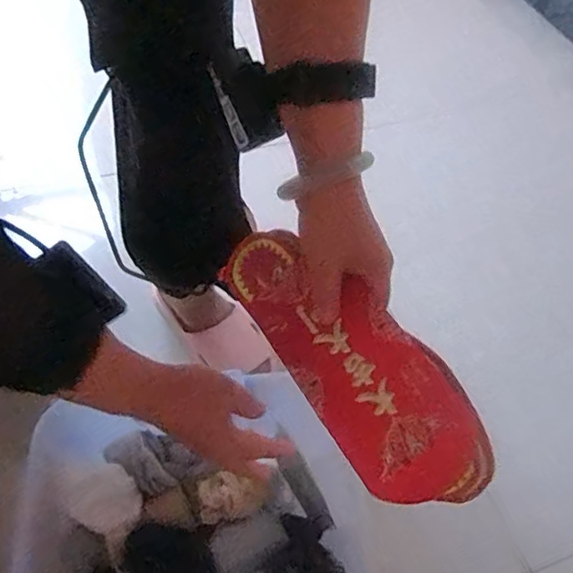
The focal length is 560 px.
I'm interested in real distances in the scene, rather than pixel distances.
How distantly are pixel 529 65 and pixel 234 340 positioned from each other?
3.654ft

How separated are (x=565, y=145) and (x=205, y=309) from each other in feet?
3.32

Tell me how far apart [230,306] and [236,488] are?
1.066ft

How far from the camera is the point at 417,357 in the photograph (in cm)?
38.4

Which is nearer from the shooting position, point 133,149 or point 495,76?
point 133,149

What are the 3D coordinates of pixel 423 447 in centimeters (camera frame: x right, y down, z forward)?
(8.9, 10.4, 37.1)

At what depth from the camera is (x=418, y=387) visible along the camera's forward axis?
1.246ft

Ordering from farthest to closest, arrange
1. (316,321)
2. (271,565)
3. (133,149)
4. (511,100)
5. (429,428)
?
(511,100) → (133,149) → (271,565) → (316,321) → (429,428)

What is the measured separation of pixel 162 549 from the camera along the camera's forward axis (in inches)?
20.17

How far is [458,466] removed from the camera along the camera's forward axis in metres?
0.36

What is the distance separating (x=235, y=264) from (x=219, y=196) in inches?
8.13

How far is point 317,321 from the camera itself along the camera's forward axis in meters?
0.42

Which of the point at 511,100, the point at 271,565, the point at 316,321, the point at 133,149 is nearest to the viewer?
the point at 316,321

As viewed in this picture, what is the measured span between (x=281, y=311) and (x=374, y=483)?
139 mm

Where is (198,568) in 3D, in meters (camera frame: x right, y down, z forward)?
(-0.079, 0.252, 0.511)

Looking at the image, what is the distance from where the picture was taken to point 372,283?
398 millimetres

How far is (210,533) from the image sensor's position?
1.732ft

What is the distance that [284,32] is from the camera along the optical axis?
1.172 ft

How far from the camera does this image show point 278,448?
1.505ft

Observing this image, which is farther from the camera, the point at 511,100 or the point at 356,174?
the point at 511,100

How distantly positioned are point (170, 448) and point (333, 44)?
398mm

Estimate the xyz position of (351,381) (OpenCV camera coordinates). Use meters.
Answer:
(0.046, 0.067, 0.403)

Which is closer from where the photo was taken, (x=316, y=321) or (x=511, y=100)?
(x=316, y=321)
